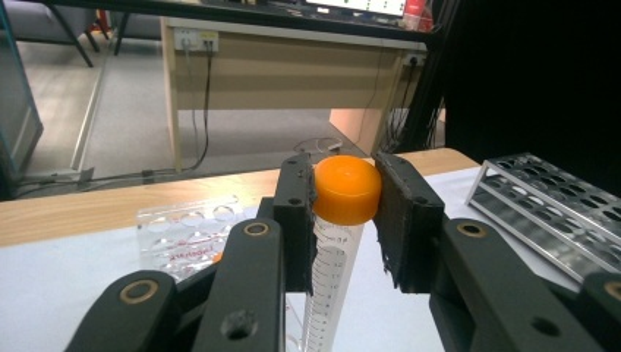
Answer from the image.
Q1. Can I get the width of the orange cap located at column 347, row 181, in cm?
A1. Close to 2.0 cm.

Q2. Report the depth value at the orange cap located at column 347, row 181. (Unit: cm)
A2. I'd say 9.9 cm.

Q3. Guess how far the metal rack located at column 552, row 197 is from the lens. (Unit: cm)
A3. 36.1 cm.

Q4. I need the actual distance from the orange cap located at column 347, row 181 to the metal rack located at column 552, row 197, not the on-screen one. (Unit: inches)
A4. Approximately 14.7 in.

